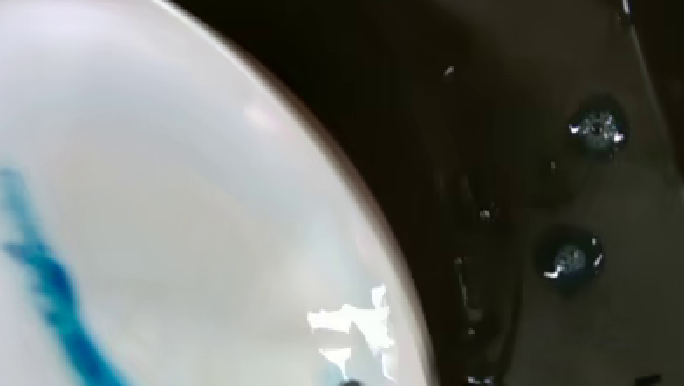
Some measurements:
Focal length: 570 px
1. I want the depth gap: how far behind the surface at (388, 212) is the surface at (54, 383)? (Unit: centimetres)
~4.6cm.
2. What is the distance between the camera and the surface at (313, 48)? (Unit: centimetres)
~13.6cm.
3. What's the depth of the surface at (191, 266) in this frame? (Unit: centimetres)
~15.4cm.
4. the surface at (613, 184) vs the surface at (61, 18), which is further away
The surface at (61, 18).
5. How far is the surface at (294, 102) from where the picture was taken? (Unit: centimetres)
~13.7cm.
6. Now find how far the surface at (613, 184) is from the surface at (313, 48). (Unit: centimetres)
~7.6cm.
